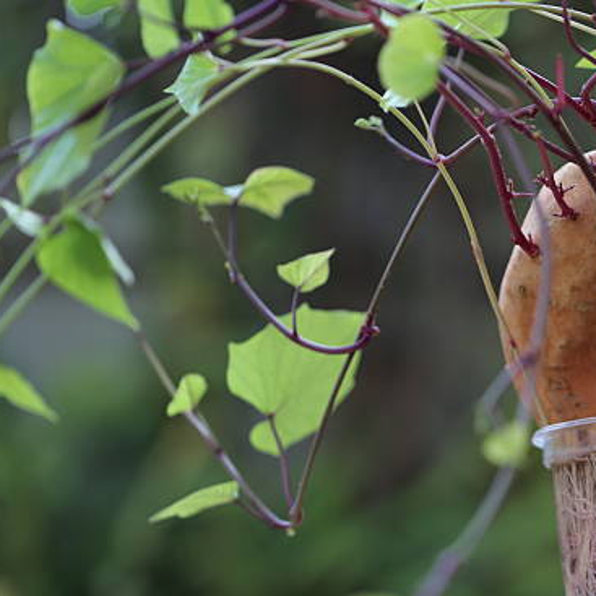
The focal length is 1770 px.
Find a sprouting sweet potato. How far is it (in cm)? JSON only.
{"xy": [591, 289], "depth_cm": 71.2}
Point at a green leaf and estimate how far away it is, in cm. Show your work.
Location: (62, 103)
Endpoints: (30, 205), (80, 33)
Size in the image = sqrt((80 - 30)^2 + (205 - 33)^2) = 179 px
Actual size ≈ 5.9 cm
Depth = focal length * actual size / size in the image = 1770 * 5.9 / 179 = 58.3 cm
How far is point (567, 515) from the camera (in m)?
0.71
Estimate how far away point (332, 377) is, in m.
0.76
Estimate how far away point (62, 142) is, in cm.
58.0
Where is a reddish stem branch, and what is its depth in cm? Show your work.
Location: (494, 164)
Endpoints: (445, 69), (533, 257)
Size in the image = sqrt((533 - 445)^2 + (257 - 69)^2) = 208 px
Actual size ≈ 8.3 cm
Depth = focal length * actual size / size in the image = 1770 * 8.3 / 208 = 70.6 cm
